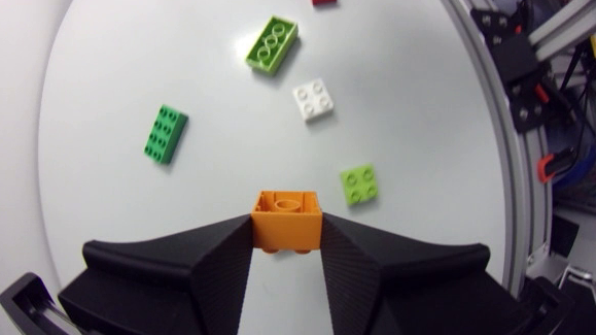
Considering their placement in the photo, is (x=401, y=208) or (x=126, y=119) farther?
(x=126, y=119)

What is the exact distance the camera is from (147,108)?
0.26m

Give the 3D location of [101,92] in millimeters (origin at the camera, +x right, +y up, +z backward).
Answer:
(-322, 120, -268)

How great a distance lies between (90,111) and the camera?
0.27m

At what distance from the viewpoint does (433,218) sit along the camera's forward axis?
221mm

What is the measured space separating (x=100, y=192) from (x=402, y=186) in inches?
16.24

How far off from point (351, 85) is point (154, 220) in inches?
11.16

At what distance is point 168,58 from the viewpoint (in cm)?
25.4

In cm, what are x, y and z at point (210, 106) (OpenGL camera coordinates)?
(-9.9, 6.9, -24.6)

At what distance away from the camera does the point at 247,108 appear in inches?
9.53

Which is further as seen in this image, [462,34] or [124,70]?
[124,70]

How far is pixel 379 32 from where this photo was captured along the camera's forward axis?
9.02 inches

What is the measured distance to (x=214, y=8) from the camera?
0.25 m

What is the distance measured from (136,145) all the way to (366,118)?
288 millimetres

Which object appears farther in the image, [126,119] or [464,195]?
[126,119]

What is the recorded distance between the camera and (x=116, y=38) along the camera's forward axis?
0.882 feet

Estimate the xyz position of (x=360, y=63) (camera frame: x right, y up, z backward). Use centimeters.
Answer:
(7.0, 11.2, -23.1)

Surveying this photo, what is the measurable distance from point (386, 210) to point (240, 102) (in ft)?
0.63

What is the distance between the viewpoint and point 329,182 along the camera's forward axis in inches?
9.17

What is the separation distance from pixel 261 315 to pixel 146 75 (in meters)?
0.35

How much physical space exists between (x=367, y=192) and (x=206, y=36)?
0.27m
